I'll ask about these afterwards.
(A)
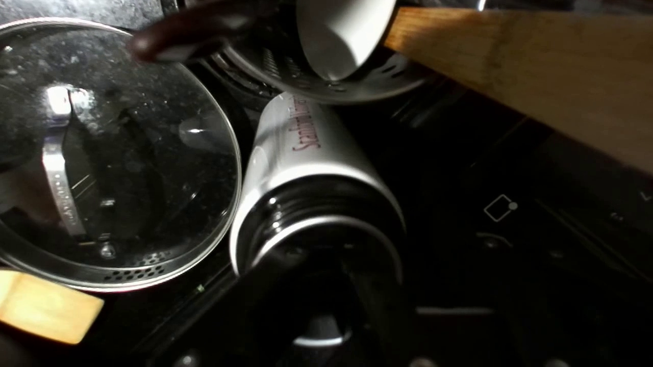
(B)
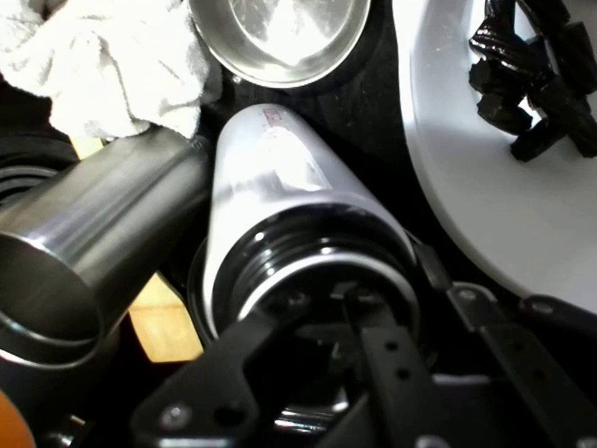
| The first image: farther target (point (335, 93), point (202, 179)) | Point (202, 179) |
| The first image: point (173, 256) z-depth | 35.2 cm |
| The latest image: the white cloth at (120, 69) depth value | 27.1 cm |
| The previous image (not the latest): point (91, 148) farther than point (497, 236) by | 13.6 cm |
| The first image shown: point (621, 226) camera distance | 16.0 cm |
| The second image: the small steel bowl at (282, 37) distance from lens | 30.4 cm |
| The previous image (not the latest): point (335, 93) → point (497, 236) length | 8.7 cm |
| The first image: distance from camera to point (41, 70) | 27.6 cm |
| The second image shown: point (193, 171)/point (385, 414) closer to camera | Point (385, 414) |
